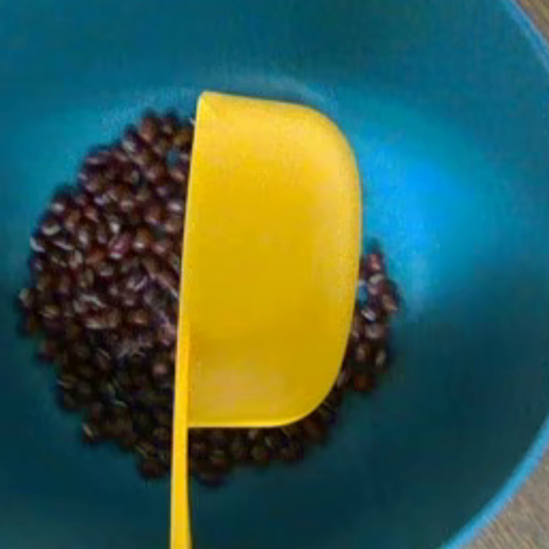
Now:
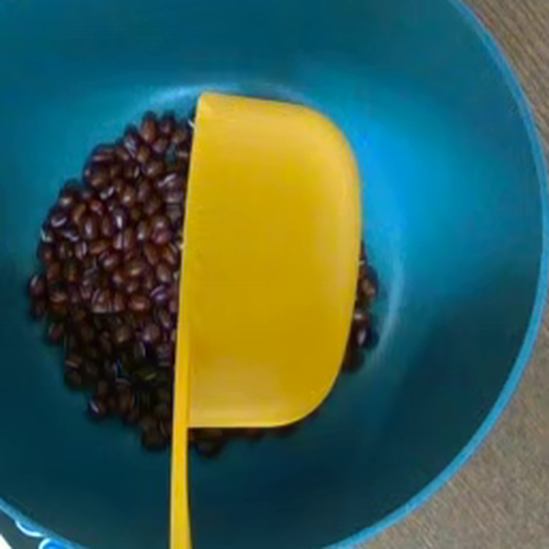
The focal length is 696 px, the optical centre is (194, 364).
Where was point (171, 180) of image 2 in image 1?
[172, 185]
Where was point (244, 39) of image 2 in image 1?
[253, 30]
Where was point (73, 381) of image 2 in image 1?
[66, 402]
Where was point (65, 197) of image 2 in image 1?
[57, 203]
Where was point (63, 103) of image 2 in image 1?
[54, 100]
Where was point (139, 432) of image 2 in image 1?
[136, 458]
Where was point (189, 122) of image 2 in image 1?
[190, 122]
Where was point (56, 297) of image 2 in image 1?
[47, 312]
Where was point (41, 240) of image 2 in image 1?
[32, 249]
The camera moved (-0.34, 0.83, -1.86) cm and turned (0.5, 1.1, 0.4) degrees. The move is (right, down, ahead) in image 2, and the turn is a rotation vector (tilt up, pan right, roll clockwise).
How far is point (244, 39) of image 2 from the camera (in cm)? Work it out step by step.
Same point in image 1: (253, 30)
Lens distortion: small
With the camera's turn undone = (253, 30) rotated by (-0.5, -1.1, -0.4) degrees = (237, 38)
Parallax in x = 237 - 244 = -7 px, too small to triangulate
Estimated depth ≈ 21.1 cm
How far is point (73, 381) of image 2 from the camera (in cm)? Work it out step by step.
Same point in image 1: (66, 402)
Lens distortion: small
With the camera's turn undone = (66, 402) rotated by (-0.5, -1.1, -0.4) degrees = (52, 409)
Parallax in y = 409 - 381 = 28 px
Pixels from centre = 409 - 364 = 45 px
Depth = (focal length * move down - pixels from centre * move ahead) / parallax = (696 * 0.83 - 45 * (-1.86)) / 28 = (577.68 - (-83.7)) / 28 = 661.38 / 28 = 23.6 cm
